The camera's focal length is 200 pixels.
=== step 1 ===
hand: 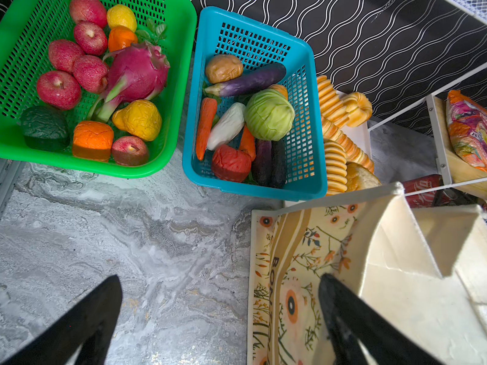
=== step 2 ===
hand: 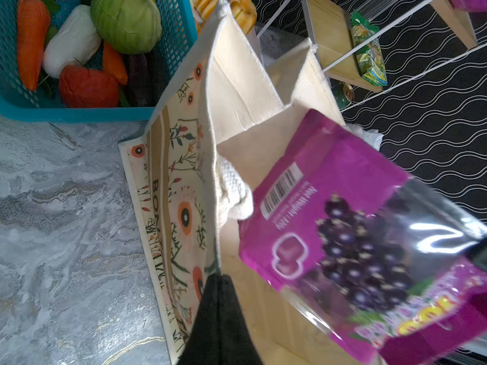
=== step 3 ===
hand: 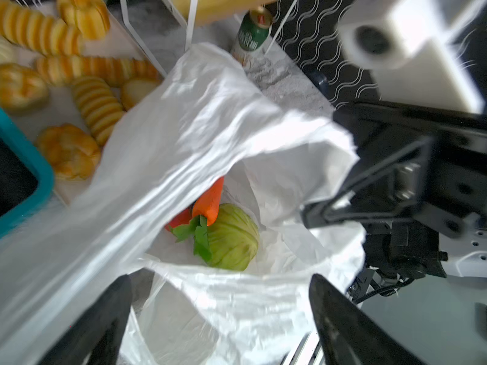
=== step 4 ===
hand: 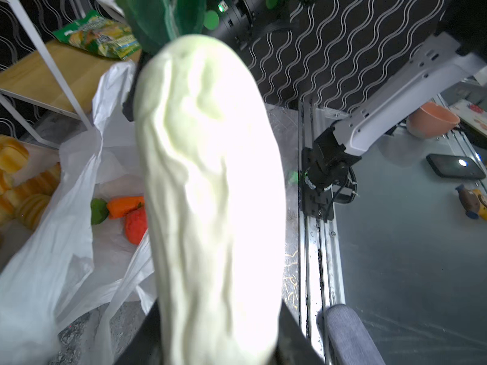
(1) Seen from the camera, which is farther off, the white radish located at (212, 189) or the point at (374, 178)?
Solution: the point at (374, 178)
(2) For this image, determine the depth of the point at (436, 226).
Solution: roughly 0.570 meters
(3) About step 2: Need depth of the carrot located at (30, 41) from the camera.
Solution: roughly 0.225 meters
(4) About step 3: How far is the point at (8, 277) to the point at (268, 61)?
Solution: roughly 0.655 meters
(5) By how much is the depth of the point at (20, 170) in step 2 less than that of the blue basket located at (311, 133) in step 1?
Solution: 0.185 meters
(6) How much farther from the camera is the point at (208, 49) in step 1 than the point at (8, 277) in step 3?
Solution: 0.198 meters
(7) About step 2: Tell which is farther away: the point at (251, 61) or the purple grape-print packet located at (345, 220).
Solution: the purple grape-print packet located at (345, 220)
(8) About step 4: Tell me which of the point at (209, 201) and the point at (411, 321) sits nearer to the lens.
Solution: the point at (209, 201)
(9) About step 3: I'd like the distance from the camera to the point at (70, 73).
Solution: roughly 0.316 meters
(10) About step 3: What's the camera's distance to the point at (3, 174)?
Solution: roughly 0.241 meters
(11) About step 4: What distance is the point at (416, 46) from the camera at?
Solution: roughly 0.552 meters
